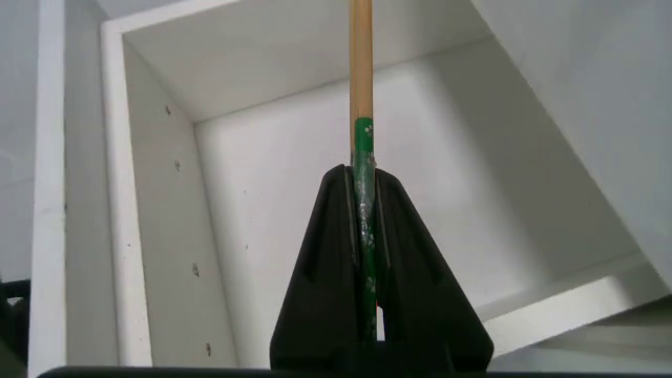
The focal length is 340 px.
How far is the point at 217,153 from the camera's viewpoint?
399 millimetres

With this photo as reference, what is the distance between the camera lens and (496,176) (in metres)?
0.380

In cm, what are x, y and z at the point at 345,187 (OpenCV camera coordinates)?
(0.5, 0.0, 12.3)

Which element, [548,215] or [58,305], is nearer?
[58,305]

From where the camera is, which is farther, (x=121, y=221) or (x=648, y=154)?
(x=121, y=221)

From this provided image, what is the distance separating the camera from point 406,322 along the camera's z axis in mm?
82

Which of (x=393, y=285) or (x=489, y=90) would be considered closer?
(x=393, y=285)

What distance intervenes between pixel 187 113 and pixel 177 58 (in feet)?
0.255

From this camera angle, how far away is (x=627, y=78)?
0.132m

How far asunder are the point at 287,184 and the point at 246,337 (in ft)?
0.529

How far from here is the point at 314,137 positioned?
0.404 meters

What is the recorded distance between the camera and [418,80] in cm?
42.9

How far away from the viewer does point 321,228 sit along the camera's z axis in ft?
0.348

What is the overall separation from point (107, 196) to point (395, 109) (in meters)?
0.313

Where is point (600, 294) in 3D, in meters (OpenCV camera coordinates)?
(0.149, 0.059, 0.189)

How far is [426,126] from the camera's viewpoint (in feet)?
1.343

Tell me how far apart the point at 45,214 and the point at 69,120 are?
0.224 feet
